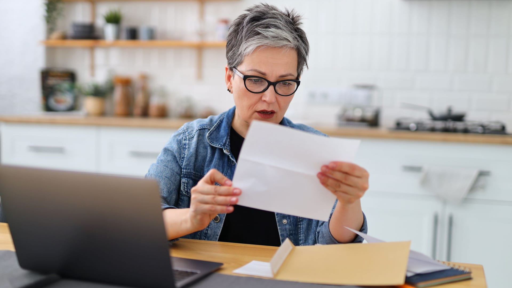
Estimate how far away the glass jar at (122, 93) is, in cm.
328.3
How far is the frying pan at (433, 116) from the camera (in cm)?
250.9
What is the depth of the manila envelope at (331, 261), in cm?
83.3
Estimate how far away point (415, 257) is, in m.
0.828
